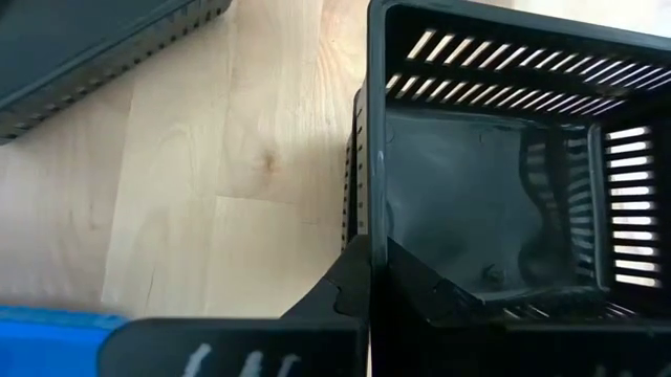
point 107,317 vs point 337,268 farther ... Point 107,317
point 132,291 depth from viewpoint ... 0.159 m
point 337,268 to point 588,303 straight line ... 0.178 m
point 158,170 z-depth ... 0.166 m
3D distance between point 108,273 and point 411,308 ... 0.152 m
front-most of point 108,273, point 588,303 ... Point 108,273
